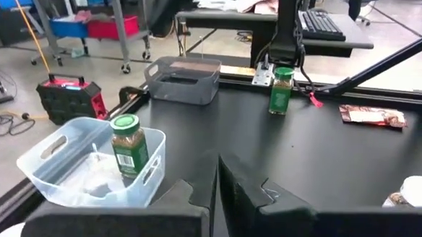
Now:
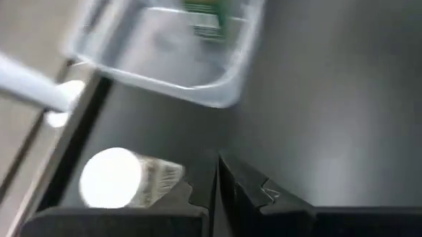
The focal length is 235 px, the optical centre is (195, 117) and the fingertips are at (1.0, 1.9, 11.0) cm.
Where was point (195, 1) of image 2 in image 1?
[120, 146]
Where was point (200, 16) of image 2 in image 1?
[123, 157]
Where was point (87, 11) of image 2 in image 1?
[48, 145]
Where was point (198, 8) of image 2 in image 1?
[122, 152]
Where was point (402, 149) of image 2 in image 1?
out of view
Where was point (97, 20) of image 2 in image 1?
[52, 152]
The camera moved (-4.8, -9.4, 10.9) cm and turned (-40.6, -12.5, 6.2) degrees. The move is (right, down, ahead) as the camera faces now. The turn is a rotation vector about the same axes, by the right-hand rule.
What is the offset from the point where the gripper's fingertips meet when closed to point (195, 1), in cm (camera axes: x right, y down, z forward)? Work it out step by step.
Same point in image 1: (120, 146)
Lens distortion: small
With the camera's turn undone = (120, 146) rotated by (40.6, 12.5, -6.2) degrees = (161, -29)
Disparity in x = 161 - 195 = -34 px
Pixels from centre = 161 - 195 = -34 px
Depth = (focal length × move right - pixels from centre × move ahead) / disparity = (235 × (-4.8) - (-34) × 10.9) / (-34) = (-1128 - (-370.6)) / (-34) = -757.4 / (-34) = 22.3 cm
Right of the camera ≈ 0.0 cm
Down from the camera ≈ -11.2 cm
From the fingertips = (right, down, depth) - fingertips = (0.0, -11.2, 22.3) - (1.0, 1.9, 11.0) = (-1.0, -13.1, 11.3) cm
Between the fingers? no
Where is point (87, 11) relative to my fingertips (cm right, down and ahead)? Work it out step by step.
Same point in image 1: (48, 145)
Lens distortion: small, but there's too little parallax to triangulate reliably
Depth ≈ 27.5 cm
Right of the camera ≈ -12.8 cm
Down from the camera ≈ -12.6 cm
From the fingertips = (right, down, depth) - fingertips = (-12.8, -12.6, 27.5) - (1.0, 1.9, 11.0) = (-13.8, -14.5, 16.5) cm
Between the fingers? no
